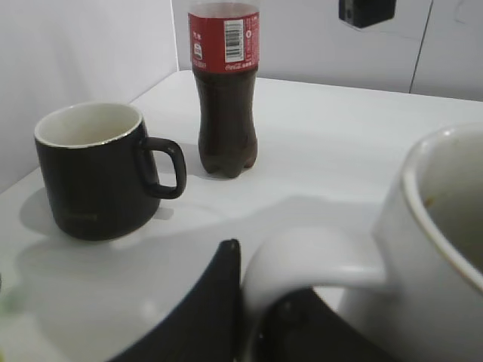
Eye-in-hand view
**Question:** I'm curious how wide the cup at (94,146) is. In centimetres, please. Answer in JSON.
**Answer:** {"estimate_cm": 10.6}

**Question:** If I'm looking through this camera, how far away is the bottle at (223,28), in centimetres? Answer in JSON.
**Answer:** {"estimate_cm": 29.6}

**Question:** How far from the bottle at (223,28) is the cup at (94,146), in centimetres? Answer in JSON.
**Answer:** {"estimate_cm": 13.5}

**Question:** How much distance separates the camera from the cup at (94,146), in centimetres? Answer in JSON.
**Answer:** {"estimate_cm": 26.4}

